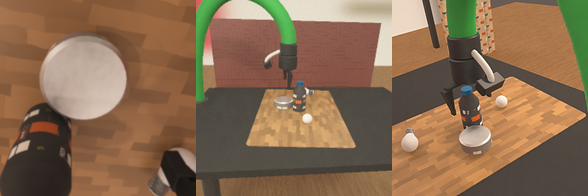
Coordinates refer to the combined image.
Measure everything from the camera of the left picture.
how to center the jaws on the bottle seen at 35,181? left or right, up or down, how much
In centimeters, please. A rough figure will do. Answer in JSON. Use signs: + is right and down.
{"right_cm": -2, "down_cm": 3}
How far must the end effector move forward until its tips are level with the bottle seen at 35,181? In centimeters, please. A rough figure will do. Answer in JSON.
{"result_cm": 1}
